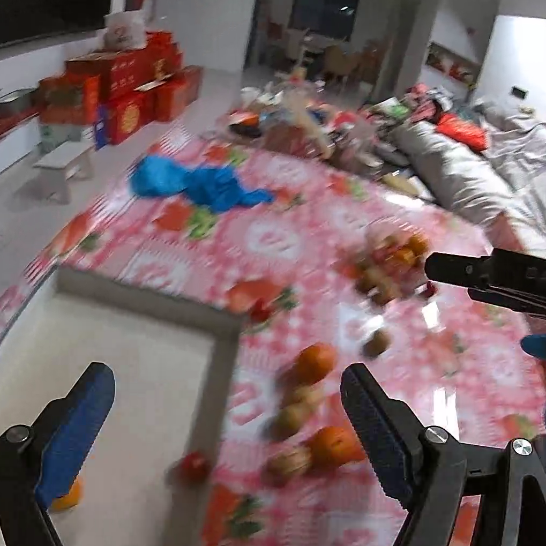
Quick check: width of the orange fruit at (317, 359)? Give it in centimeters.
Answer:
4.4 cm
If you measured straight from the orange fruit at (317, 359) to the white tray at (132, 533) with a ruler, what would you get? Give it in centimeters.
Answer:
21.6 cm
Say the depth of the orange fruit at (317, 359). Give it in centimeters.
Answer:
28.5 cm
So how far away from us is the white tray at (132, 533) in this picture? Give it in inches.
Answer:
7.2 in
